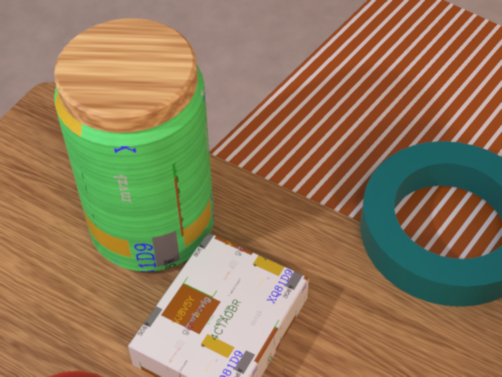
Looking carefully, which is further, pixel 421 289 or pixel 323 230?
pixel 323 230

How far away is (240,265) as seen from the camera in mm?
535

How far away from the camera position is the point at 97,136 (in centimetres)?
46.2

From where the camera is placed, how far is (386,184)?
0.574 metres

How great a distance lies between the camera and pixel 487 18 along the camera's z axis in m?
2.019

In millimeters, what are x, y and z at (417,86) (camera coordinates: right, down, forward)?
(127, -77, 667)

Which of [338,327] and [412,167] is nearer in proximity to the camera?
[338,327]

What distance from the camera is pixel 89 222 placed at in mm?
544

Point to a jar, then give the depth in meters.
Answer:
(137,140), 0.461 meters

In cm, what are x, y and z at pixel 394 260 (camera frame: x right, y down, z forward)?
(8.8, 4.4, 53.8)

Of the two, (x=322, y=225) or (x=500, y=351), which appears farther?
(x=322, y=225)

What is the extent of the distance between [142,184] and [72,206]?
12.6cm

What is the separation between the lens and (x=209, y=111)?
184.9cm

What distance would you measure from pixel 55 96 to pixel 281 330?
7.38 inches

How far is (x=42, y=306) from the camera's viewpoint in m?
0.548

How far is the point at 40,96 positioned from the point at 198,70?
211 mm

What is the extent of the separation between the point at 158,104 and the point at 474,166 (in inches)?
9.36

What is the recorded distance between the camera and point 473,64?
0.681 m
